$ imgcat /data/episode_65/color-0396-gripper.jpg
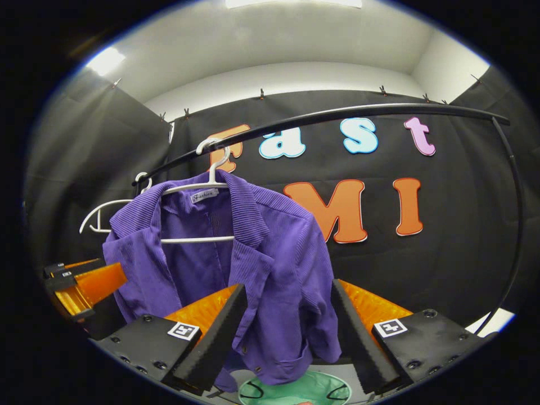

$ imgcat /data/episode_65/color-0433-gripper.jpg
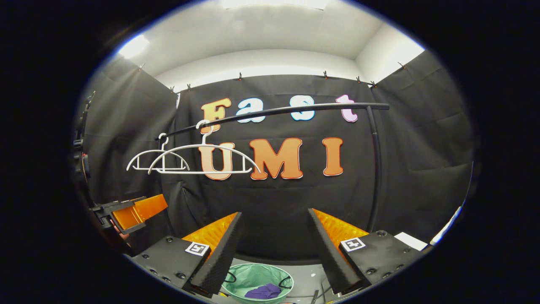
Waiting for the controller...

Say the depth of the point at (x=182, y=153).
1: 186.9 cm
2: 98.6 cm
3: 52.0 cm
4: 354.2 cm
2
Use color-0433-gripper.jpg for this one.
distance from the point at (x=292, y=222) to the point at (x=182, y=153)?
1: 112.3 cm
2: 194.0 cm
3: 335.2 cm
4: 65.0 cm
1
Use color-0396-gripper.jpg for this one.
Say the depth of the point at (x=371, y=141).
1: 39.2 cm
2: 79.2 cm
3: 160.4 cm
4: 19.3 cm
2
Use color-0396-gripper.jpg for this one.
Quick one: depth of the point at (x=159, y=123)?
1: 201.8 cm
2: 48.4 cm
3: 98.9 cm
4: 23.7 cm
3
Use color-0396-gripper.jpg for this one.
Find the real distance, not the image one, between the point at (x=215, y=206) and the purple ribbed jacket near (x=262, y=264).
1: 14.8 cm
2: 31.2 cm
1
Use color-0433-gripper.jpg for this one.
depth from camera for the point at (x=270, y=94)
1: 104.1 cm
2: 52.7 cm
1
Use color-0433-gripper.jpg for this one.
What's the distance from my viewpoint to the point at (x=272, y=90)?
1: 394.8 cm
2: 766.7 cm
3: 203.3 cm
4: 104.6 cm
4
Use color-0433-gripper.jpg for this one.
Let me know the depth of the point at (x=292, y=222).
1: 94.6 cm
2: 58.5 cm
1
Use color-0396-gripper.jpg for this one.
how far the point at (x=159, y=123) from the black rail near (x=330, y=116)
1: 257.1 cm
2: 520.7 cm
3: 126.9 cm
3
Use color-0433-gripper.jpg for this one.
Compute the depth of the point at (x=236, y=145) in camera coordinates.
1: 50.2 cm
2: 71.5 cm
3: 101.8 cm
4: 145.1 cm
3
